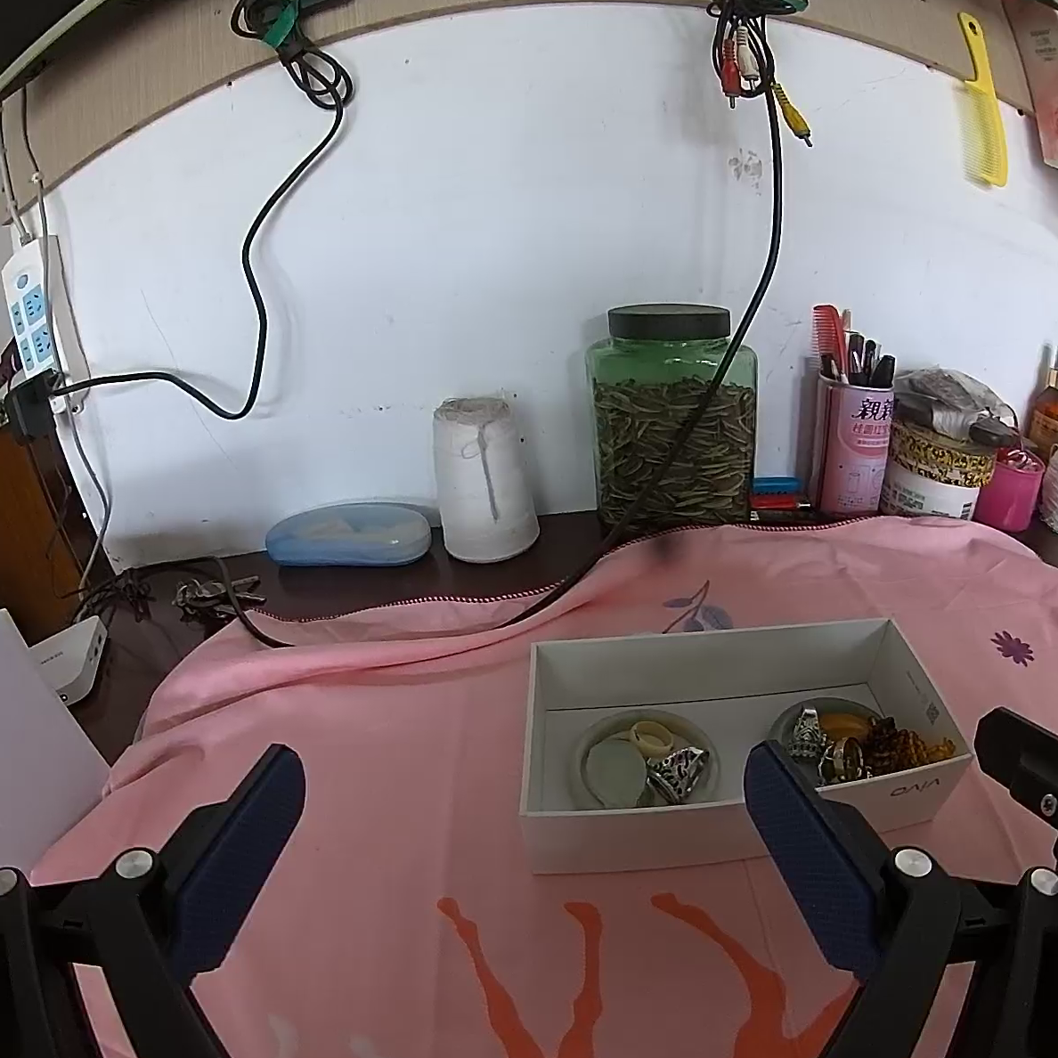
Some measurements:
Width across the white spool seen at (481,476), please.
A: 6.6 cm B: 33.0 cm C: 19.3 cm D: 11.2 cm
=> A
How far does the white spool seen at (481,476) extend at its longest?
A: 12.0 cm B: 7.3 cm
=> A
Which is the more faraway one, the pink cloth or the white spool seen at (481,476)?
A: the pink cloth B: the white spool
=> B
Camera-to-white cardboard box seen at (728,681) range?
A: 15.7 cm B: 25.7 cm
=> B
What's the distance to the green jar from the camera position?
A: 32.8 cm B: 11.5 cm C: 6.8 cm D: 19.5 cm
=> A
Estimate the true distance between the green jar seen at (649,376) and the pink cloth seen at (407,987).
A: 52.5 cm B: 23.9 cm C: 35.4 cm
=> C
